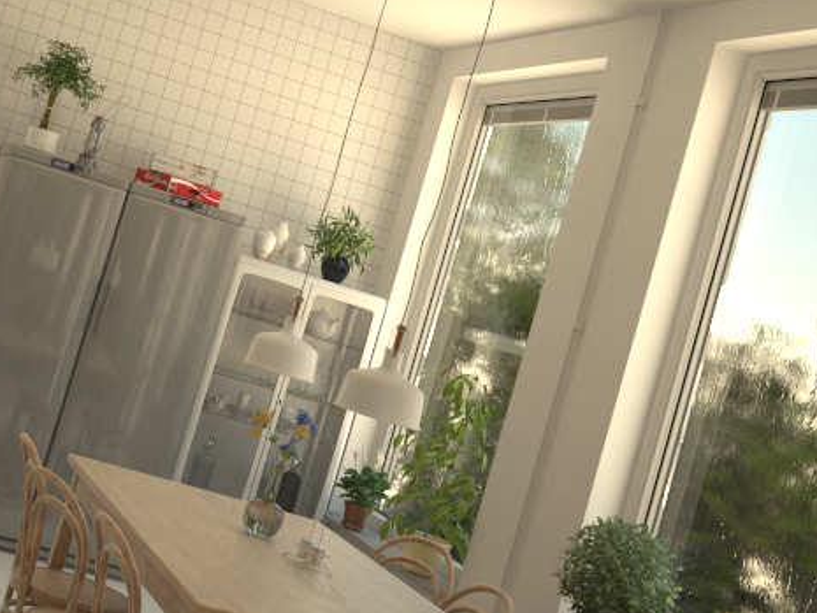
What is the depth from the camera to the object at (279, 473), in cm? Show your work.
Opposite edges: (304, 410), (260, 536)
Real span across the view ≈ 39.1 cm
Span in the image = √((304 − 260)² + (536 − 410)²) = 133 px
Focal length ≈ 1560 px
Depth = focal length × real span ÷ span in the image = 1560 × 39.1 ÷ 133 = 458.6 cm
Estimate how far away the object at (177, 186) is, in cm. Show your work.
Opposite edges: (135, 174), (219, 203)
Real span across the view ≈ 42.4 cm
Span in the image = √((219 − 135)² + (203 − 174)²) = 89 px
Depth = focal length × real span ÷ span in the image = 1560 × 42.4 ÷ 89 = 743.2 cm
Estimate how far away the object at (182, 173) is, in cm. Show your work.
Opposite edges: (146, 166), (214, 183)
Real span across the view ≈ 33.4 cm
Span in the image = √((214 − 146)² + (183 − 166)²) = 70 px
Depth = focal length × real span ÷ span in the image = 1560 × 33.4 ÷ 70 = 744.3 cm
